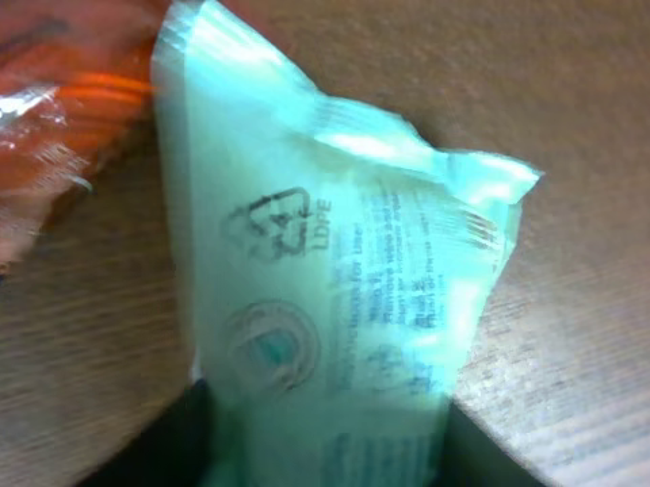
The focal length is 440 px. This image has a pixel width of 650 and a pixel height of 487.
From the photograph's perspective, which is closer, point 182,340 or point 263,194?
point 263,194

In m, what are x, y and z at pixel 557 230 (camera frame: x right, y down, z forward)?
(0.070, -0.004, 0.135)

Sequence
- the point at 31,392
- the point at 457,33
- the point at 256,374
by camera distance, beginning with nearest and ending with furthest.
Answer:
the point at 256,374 < the point at 31,392 < the point at 457,33

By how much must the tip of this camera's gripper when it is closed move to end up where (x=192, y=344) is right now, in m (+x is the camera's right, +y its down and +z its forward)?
(-0.028, -0.010, 0.010)

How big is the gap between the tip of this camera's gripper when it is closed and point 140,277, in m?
0.047

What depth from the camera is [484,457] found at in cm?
6.3

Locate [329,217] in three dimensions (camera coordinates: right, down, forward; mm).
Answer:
(1, -5, 76)

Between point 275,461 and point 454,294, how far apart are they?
0.133ft

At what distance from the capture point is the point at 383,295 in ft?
0.235

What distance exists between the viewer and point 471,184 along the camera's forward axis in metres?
0.108

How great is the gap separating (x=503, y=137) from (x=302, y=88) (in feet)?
0.199

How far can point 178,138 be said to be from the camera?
3.52 inches

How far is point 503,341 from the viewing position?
0.134 meters

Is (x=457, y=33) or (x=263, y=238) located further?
(x=457, y=33)

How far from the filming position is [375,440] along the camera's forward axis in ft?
0.223

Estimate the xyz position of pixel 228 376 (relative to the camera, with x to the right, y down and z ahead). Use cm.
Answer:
(-1.7, 2.3, 7.6)

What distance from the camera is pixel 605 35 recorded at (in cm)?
13.2

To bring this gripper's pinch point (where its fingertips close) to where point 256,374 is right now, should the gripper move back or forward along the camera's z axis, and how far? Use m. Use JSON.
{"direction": "back", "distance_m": 0.021}

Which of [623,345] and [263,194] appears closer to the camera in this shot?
[263,194]

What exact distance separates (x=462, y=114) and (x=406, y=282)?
0.067 meters

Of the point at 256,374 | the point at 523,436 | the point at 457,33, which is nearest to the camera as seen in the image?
the point at 256,374

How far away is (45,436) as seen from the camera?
9.7 cm

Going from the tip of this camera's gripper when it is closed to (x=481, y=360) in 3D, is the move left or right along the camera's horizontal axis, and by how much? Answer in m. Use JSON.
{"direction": "right", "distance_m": 0.050}

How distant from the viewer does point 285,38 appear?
0.339ft

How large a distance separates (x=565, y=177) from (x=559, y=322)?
4.5 cm

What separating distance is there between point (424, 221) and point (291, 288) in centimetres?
2.6
